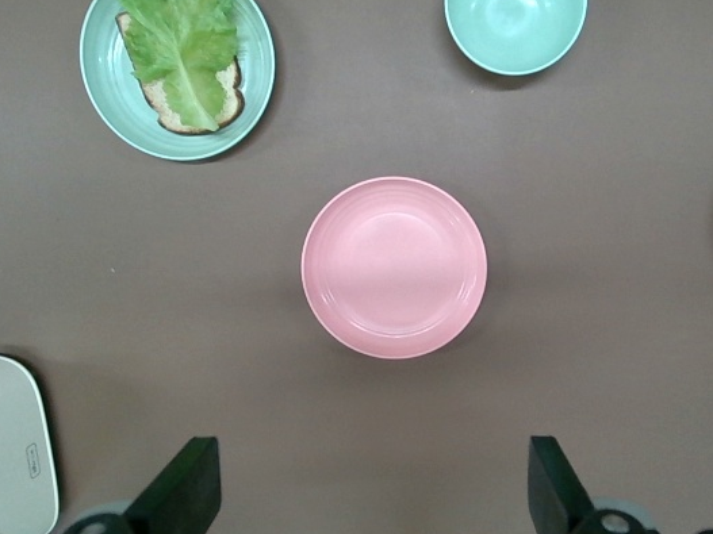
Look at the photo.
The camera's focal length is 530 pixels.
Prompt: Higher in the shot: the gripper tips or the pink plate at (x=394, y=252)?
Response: The pink plate at (x=394, y=252)

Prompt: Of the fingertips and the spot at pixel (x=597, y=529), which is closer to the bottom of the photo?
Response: The spot at pixel (x=597, y=529)

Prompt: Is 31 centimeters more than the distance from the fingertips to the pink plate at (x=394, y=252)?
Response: Nope

